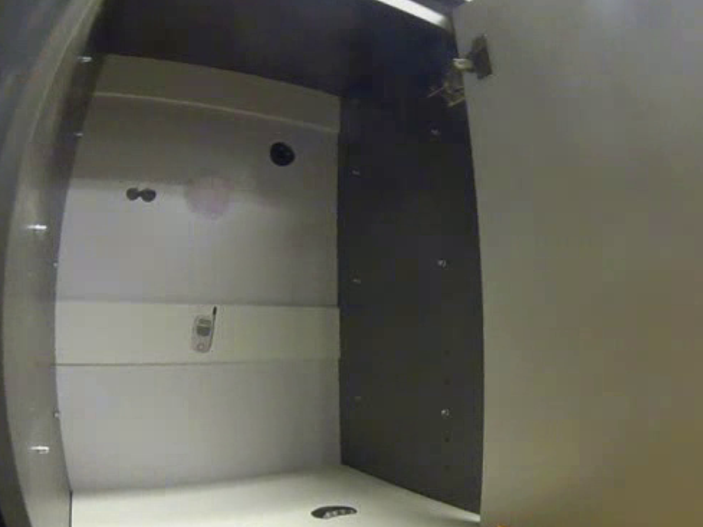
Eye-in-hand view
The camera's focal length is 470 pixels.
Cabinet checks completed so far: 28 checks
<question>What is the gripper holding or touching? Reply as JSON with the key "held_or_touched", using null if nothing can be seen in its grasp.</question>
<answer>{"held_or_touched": null}</answer>
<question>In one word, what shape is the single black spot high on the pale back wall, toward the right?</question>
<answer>Round</answer>
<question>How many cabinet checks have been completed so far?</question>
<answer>So far, 28 checks have been completed.</answer>
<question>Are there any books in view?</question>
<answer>No, none are visible.</answer>
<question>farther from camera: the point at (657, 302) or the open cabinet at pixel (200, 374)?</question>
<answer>The open cabinet at pixel (200, 374).</answer>
